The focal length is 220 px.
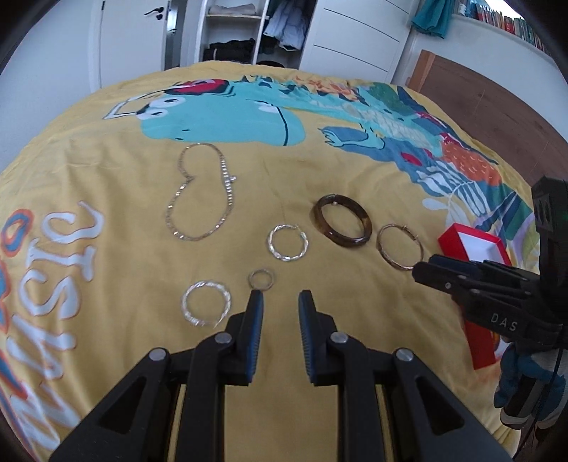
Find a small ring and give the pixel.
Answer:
[261, 278]

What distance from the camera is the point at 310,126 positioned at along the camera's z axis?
393 mm

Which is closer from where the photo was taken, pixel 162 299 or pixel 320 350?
pixel 320 350

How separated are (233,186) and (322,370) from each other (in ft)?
0.706

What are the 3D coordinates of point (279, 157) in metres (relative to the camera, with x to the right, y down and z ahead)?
(-0.003, -0.116, 0.293)

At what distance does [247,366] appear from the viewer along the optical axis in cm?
6.8

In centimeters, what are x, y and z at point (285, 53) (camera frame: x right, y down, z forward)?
(3.1, -138.8, 119.1)

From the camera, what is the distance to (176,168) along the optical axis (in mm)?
243

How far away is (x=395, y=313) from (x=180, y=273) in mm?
201

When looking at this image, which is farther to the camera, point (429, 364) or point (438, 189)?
point (438, 189)

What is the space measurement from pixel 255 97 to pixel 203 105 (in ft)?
0.480

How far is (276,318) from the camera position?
16.2 centimetres

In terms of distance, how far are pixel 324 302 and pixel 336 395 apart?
8.0 centimetres

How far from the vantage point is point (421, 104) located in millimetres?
712

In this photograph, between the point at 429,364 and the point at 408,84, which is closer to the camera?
the point at 429,364

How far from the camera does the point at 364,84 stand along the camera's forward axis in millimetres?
835

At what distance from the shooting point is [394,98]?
76.1cm

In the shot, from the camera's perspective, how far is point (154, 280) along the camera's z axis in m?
0.158
